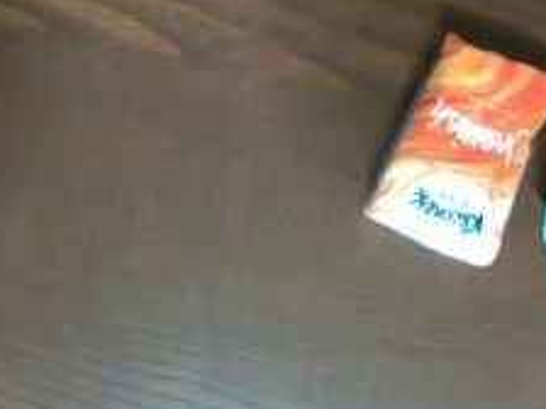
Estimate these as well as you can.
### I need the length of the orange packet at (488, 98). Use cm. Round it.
Roughly 7 centimeters

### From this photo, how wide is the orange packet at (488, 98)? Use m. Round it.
Roughly 0.05 meters

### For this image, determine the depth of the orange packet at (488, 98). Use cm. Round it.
Roughly 28 centimeters

